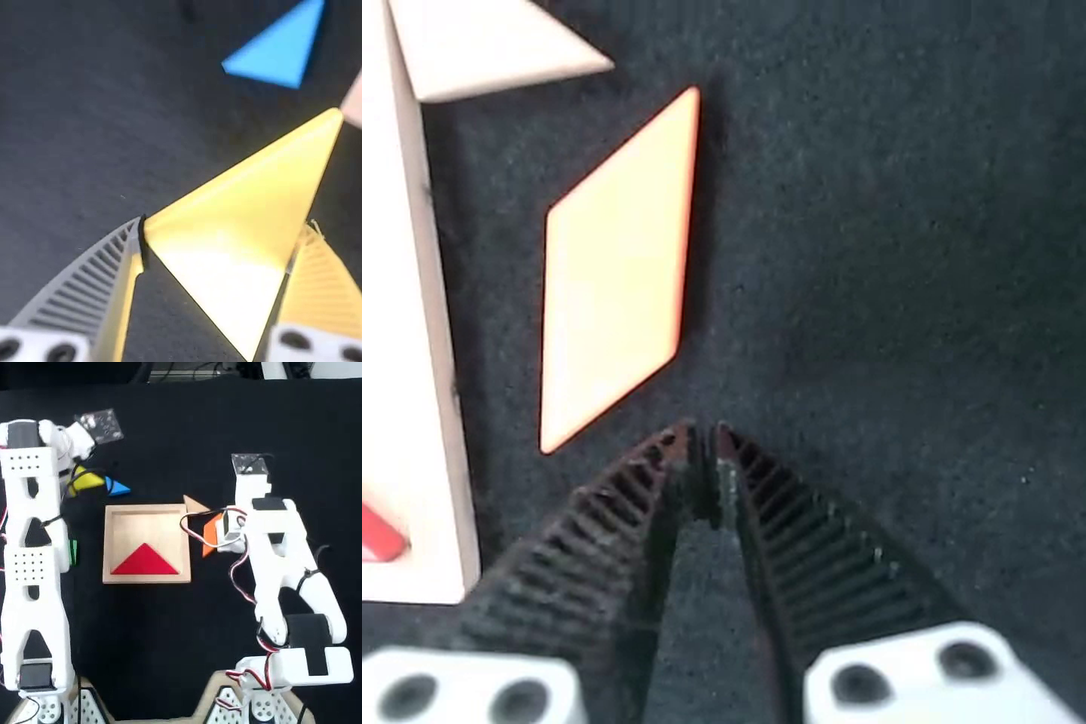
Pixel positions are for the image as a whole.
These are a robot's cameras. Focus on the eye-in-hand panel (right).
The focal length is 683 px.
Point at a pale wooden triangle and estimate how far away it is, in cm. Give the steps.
Pixel: (490, 45)
Endpoints: (402, 51), (599, 51)
Apparent size = 599 − 402 = 197 px
Real size ≈ 3.5 cm
Depth = focal length × real size / apparent size = 683 × 3.5 / 197 = 12.1 cm
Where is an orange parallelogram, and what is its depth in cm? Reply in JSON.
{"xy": [617, 272], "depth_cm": 12.9}
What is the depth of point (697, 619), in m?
0.162
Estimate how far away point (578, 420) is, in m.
0.137
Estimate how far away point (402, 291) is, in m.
0.136
